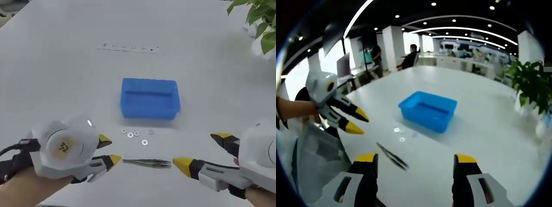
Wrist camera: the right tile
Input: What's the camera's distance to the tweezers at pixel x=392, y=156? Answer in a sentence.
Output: The tweezers at pixel x=392, y=156 lies at roughly 20.8 cm from the camera.
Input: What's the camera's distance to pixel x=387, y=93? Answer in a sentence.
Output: Pixel x=387, y=93 lies at roughly 51.5 cm from the camera.
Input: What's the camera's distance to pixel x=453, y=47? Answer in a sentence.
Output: Pixel x=453, y=47 lies at roughly 369.2 cm from the camera.
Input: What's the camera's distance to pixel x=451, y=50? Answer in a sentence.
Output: Pixel x=451, y=50 lies at roughly 388.1 cm from the camera.
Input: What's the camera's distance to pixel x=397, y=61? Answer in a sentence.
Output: Pixel x=397, y=61 lies at roughly 326.1 cm from the camera.
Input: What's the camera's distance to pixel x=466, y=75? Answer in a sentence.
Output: Pixel x=466, y=75 lies at roughly 73.2 cm from the camera.
